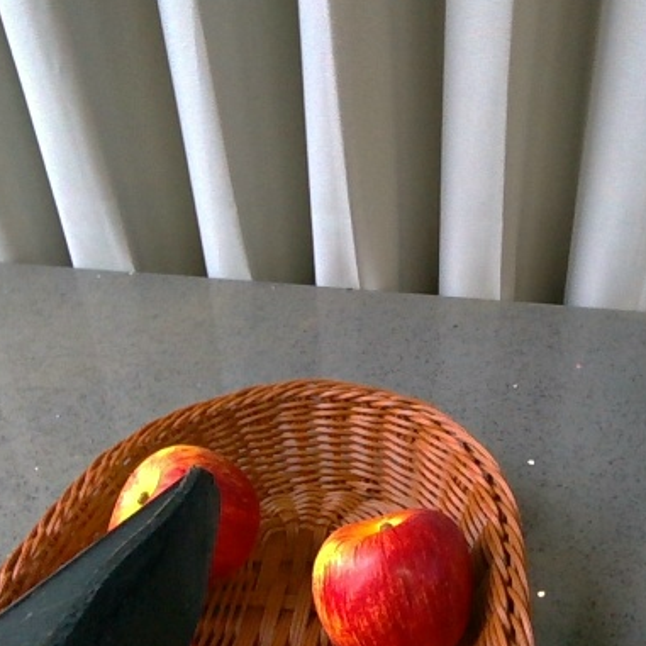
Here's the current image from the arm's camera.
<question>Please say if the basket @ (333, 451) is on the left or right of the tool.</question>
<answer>left</answer>
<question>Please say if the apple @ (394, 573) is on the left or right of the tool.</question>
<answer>left</answer>
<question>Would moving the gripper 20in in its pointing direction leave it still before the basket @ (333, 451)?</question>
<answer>no</answer>
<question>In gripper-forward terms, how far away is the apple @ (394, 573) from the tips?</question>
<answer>12.2cm</answer>
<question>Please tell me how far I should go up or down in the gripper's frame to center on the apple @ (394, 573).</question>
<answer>down by 15.4cm</answer>
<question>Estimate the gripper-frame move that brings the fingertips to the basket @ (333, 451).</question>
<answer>left by 6.7cm, down by 20.4cm, forward by 26.6cm</answer>
